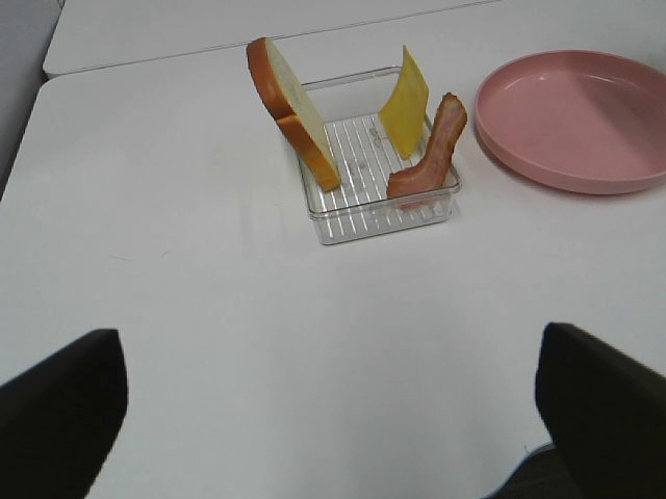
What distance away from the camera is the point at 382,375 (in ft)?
1.243

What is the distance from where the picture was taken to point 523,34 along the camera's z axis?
0.657 metres

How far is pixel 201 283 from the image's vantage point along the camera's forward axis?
1.465ft

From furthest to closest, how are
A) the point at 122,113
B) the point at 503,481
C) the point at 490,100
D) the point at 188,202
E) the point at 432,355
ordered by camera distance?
the point at 122,113 > the point at 490,100 > the point at 188,202 > the point at 432,355 > the point at 503,481

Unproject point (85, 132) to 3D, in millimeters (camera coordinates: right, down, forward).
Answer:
(-283, -109, 598)

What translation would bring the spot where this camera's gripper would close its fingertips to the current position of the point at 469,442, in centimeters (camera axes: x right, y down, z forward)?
(9.2, 11.2, 22.4)

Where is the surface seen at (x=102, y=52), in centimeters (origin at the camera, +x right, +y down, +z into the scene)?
(-31.4, -24.0, 71.3)

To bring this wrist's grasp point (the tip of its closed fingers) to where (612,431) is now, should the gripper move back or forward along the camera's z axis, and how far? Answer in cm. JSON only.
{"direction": "back", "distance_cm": 2.7}

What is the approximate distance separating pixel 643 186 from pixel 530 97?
0.166 meters

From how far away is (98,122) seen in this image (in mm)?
609

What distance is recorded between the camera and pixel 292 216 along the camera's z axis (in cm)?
49.0

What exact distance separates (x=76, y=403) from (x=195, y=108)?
0.555m

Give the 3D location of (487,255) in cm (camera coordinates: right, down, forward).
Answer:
(13.4, 2.5, 44.2)

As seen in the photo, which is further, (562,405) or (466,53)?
(466,53)

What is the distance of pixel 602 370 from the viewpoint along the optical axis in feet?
0.317

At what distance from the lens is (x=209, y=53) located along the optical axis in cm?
69.0

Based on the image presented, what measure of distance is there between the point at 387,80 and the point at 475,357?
0.311 meters

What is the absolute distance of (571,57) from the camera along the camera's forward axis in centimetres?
57.4

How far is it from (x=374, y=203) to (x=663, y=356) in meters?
0.240

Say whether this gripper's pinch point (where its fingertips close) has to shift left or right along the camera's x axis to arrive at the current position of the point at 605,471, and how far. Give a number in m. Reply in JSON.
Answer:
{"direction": "right", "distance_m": 0.051}

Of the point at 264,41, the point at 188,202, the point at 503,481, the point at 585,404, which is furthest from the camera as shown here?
the point at 188,202

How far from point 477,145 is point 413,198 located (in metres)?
0.137

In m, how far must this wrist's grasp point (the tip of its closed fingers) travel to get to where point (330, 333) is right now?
0.290

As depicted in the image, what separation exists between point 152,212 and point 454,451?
0.346m

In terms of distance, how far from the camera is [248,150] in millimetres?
557

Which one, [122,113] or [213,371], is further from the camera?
[122,113]

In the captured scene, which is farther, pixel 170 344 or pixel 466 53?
pixel 466 53
